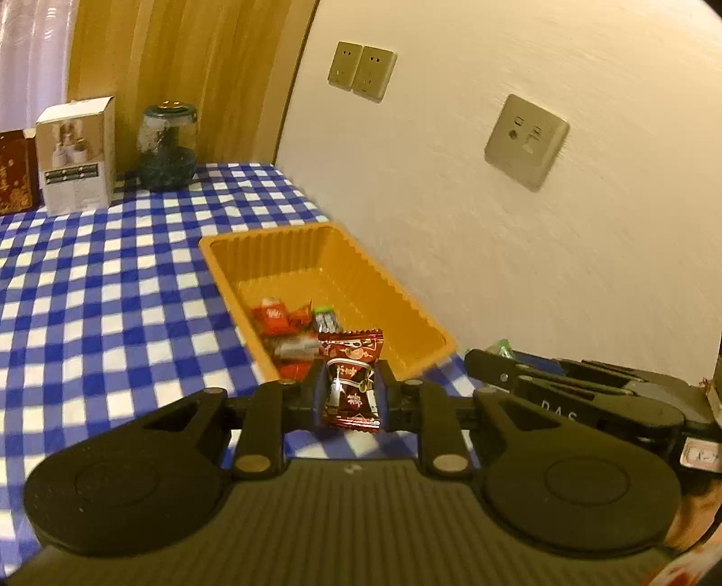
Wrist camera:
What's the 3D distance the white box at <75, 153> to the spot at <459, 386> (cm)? ~69.3 centimeters
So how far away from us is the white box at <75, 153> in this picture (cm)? I'd estimate 38.6 centimeters.
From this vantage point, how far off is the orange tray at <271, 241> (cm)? About 45.1 centimeters.
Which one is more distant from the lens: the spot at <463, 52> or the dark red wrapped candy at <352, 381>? The spot at <463, 52>.
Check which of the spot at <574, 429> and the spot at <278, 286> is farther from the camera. That would be the spot at <278, 286>.
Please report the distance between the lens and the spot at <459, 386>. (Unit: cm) It's roughly 40.8 centimeters from the lens.
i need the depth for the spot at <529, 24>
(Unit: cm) Depth: 27.0 centimeters.
